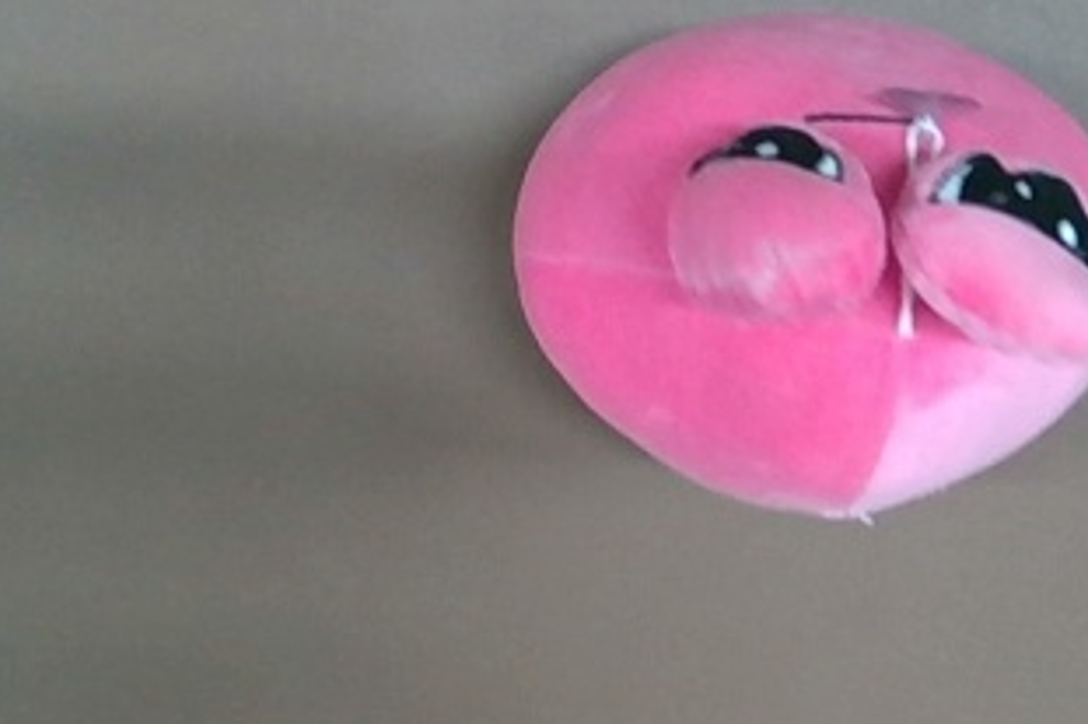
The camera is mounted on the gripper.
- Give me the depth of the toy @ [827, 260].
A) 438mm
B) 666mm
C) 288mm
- C) 288mm
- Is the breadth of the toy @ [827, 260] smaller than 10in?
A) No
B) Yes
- B) Yes
